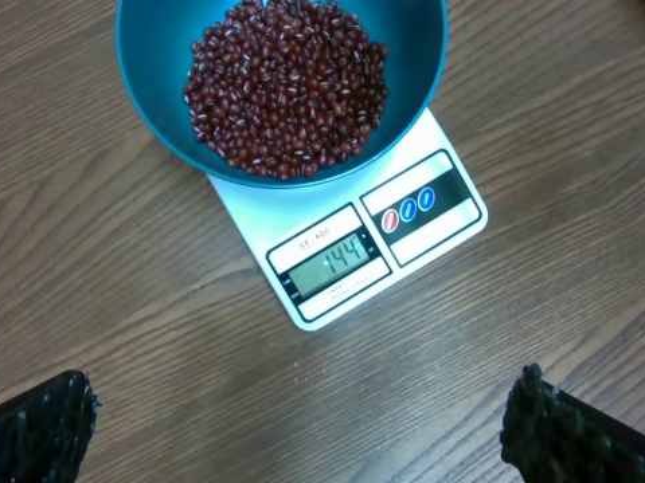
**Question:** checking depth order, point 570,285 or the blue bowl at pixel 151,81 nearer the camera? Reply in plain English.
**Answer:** From the camera's viewpoint, the closer of point 570,285 and the blue bowl at pixel 151,81 is the blue bowl at pixel 151,81.

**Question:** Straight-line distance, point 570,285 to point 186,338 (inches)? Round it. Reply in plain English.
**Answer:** The Euclidean distance from point 570,285 to point 186,338 measures 11 in.

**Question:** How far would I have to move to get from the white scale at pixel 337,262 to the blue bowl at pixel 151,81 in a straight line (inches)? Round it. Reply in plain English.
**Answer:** Straight-line distance, the white scale at pixel 337,262 to the blue bowl at pixel 151,81: 6 in.

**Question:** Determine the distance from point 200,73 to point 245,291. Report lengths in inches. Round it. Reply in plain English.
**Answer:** distance from point 200,73 to point 245,291 is roughly 6 in

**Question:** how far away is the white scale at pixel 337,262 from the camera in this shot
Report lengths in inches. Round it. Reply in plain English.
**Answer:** The camera is separated from the white scale at pixel 337,262 by 12 in.

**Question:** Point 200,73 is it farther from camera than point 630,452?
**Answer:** yes

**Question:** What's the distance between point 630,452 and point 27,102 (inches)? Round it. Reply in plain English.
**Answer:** Point 630,452 and point 27,102 sit about 15 in from each other.

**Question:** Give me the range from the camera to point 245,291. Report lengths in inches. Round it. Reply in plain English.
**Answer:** Point 245,291 sits 12 in from the camera.

